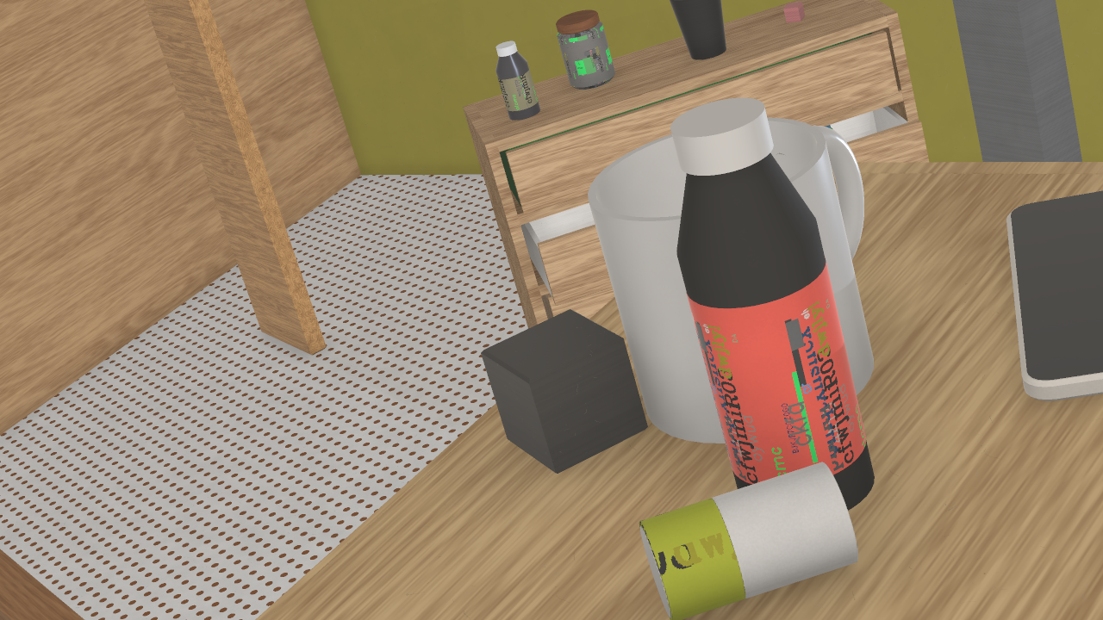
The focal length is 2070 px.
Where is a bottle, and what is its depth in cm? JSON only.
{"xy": [764, 305], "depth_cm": 64.5}
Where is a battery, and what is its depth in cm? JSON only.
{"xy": [749, 541], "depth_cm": 63.0}
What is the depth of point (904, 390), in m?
0.742
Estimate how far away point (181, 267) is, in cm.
458.2
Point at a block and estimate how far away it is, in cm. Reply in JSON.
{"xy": [564, 390], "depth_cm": 74.3}
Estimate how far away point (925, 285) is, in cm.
81.3
